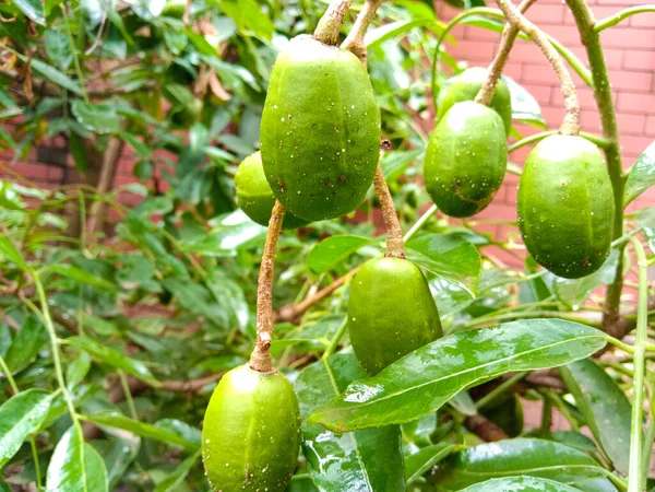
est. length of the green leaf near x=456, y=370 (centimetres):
11.4
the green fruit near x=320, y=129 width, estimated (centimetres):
4.0
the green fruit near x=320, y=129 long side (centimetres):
6.2
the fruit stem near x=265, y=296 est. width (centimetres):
0.6
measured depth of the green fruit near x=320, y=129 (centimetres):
30.5
